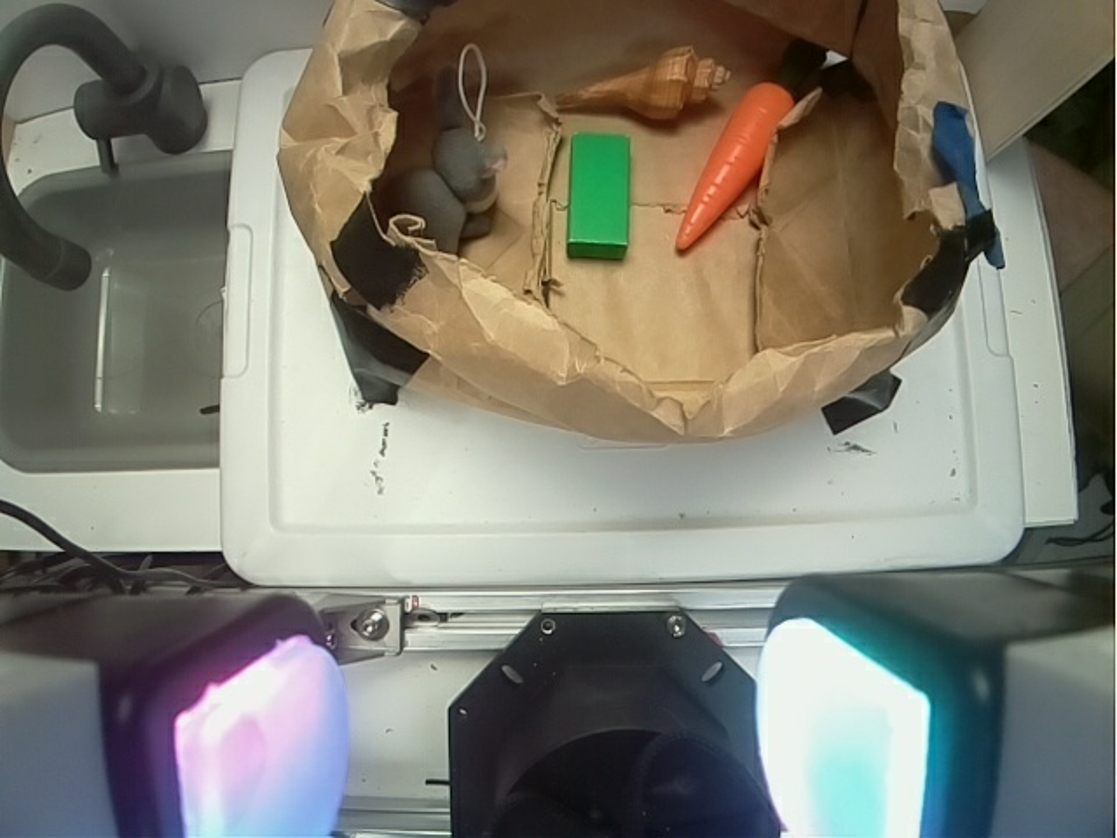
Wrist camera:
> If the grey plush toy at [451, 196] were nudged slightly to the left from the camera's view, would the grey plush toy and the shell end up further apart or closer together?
further apart
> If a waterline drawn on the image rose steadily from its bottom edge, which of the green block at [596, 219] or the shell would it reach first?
the green block
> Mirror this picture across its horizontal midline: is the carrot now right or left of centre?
right
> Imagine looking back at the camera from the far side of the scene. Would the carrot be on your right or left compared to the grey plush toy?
left
